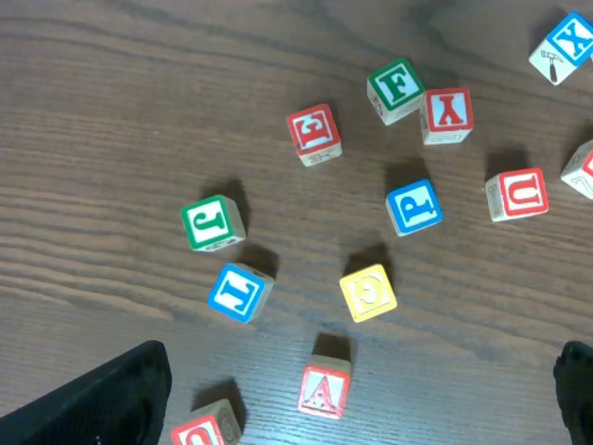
Comparing the yellow cube located at x=365, y=284 with the red-lettered cube located at x=310, y=122, the object farther away from the gripper's fingertips is the red-lettered cube.
The move from the green-lettered cube located at x=211, y=215 to the yellow cube located at x=365, y=284 in camera left/right, up/down and forward/back is 4 inches right, 2 inches down and 0 inches back.
